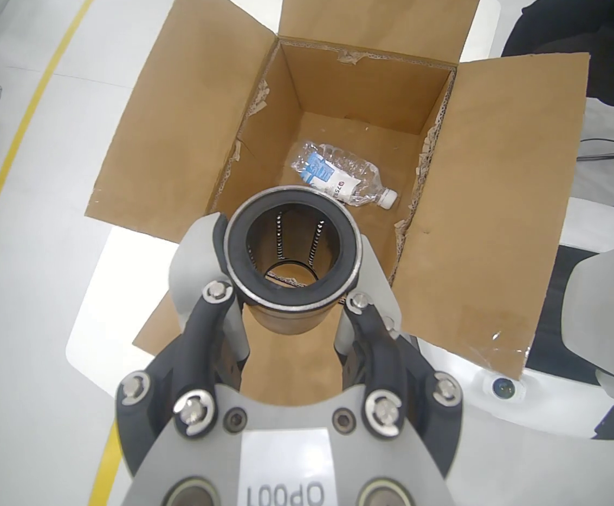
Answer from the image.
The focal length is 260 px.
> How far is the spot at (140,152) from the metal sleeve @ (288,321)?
approx 282 millimetres
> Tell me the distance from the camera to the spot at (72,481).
It's about 1128 millimetres away.
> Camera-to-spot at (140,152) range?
269 millimetres.
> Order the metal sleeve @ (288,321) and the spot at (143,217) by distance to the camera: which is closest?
The metal sleeve @ (288,321) is closer to the camera.
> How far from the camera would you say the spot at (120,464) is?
Approximately 1107 millimetres.
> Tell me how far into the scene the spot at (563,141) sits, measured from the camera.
Around 206 millimetres.
